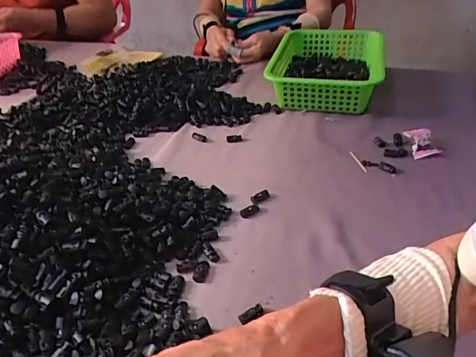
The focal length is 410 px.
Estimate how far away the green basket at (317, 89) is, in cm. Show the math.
Endpoints: (263, 71), (385, 71)
Actual size ~ 26.4 cm
Apparent size = 385 - 263 = 122 px
Distance from the camera = focal length * actual size / apparent size = 410 * 26.4 / 122 = 88.7 cm
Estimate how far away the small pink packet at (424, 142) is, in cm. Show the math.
Endpoints: (414, 129), (427, 157)
Actual size ~ 5.1 cm
Apparent size = sqrt((427 - 414)**2 + (157 - 129)**2) = 31 px
Distance from the camera = focal length * actual size / apparent size = 410 * 5.1 / 31 = 67.5 cm
